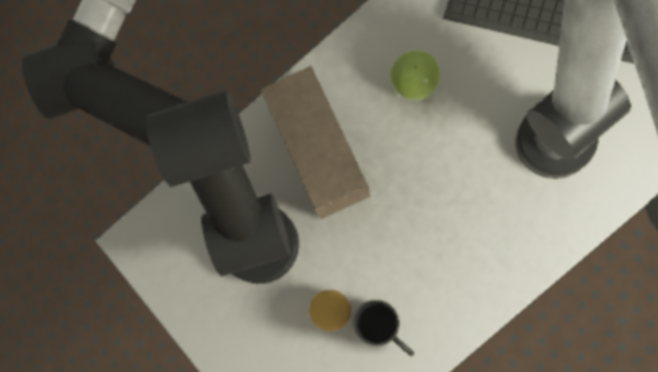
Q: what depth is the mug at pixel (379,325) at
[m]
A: 1.20m
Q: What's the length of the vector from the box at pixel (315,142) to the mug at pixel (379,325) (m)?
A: 0.29m
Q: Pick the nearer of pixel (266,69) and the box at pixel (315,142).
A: the box at pixel (315,142)
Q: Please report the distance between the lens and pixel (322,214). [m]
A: 1.21m
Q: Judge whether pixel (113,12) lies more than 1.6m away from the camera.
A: no
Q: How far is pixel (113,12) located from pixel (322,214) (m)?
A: 0.43m
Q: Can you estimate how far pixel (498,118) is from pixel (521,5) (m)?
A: 0.18m
